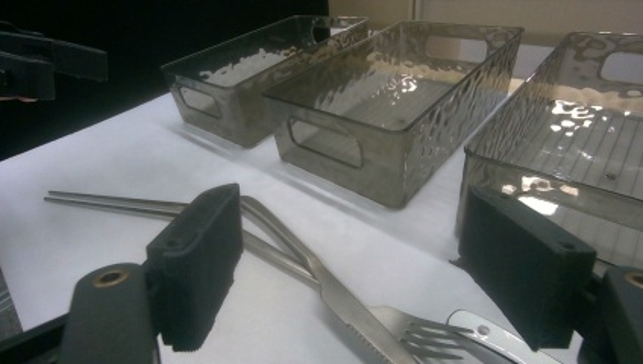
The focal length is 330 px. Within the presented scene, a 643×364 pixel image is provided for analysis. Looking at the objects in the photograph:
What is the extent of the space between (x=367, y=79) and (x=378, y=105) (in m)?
0.04

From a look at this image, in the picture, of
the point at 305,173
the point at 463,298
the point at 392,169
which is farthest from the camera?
the point at 305,173

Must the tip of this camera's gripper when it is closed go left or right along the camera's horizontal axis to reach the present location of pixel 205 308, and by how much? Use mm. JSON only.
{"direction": "left", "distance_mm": 35}

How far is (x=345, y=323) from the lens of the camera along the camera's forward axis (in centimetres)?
18.9

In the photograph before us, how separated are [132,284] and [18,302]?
283 millimetres

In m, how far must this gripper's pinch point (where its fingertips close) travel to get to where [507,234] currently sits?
0.05

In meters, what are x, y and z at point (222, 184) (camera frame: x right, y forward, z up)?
(-0.101, 0.339, -0.001)

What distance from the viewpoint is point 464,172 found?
20.8 cm

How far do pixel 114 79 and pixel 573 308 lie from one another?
0.66 metres

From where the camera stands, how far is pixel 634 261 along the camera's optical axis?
0.686 feet

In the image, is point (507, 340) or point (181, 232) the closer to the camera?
point (181, 232)

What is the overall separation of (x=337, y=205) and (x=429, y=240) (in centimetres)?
8.3

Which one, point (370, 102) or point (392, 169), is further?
point (370, 102)

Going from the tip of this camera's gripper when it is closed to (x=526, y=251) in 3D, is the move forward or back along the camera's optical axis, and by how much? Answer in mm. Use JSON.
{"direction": "back", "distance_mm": 45}

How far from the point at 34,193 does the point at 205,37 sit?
418 mm

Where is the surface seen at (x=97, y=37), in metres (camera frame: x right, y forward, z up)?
(-0.354, 0.520, 0.233)

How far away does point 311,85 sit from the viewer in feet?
1.17

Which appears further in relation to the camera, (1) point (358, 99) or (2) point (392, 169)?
(1) point (358, 99)

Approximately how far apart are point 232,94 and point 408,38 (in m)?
0.26

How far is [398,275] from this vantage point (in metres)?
0.23

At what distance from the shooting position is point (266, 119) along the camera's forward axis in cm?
38.4

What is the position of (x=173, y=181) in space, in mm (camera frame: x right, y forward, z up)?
(-158, 353, 2)

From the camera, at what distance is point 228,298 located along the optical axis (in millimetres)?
231

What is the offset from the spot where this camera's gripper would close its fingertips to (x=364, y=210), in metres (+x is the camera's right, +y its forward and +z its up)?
(0.029, 0.168, -0.015)

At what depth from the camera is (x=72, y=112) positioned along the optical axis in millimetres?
524

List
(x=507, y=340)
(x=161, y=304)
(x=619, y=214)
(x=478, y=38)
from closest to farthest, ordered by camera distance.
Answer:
(x=161, y=304)
(x=619, y=214)
(x=507, y=340)
(x=478, y=38)

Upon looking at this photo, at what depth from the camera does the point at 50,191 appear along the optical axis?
365mm
